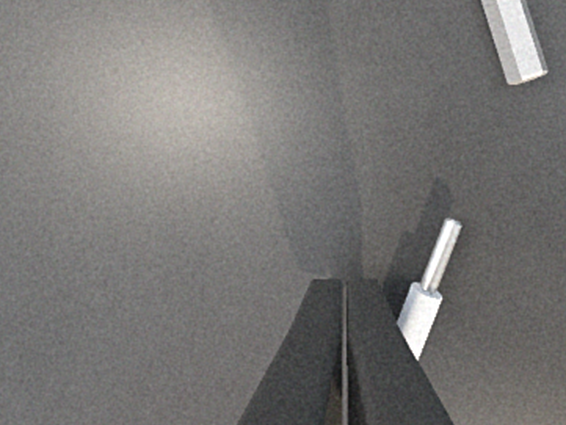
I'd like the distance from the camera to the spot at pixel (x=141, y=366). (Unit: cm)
13.1
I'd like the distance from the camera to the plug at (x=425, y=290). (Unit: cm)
9.3
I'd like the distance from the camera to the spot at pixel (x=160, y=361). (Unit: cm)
12.9
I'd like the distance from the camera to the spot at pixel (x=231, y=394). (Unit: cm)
12.2
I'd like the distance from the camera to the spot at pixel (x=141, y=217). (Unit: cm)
12.4
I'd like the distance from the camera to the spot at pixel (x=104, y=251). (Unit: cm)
13.0
